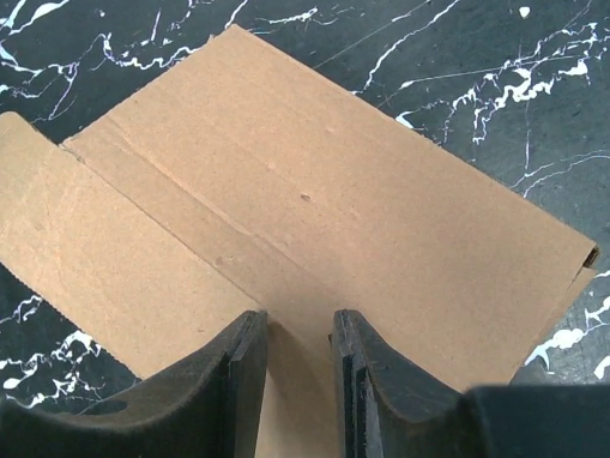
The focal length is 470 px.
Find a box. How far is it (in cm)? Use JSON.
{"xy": [243, 185], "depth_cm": 16.8}
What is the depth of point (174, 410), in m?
0.070
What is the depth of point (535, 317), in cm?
15.8
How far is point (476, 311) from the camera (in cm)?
15.7
